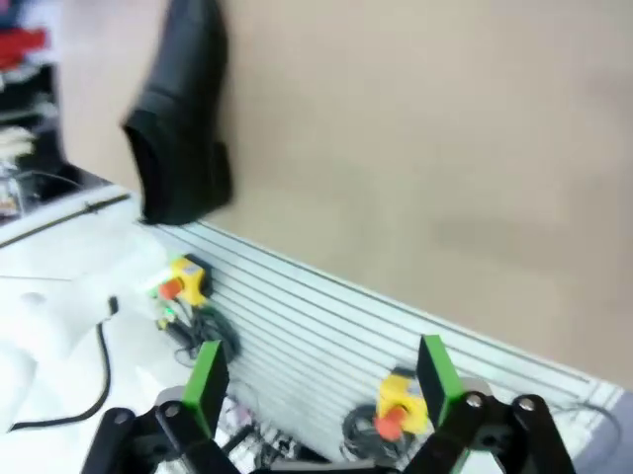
From the viewpoint of this photo, the surface at 517,171 is 0.22m away.
From the viewpoint of this photo, the surface at 42,42 is 1.16m away.
From the viewpoint of this photo, the surface at 557,400 is 0.38m away.
From the viewpoint of this photo, the surface at 523,120 is 0.20m away.
From the viewpoint of this photo, the surface at 147,389 is 1.01m away.
From the viewpoint of this photo, the surface at 52,450 is 0.59m away.
The depth of the surface at 618,197 is 0.18m.
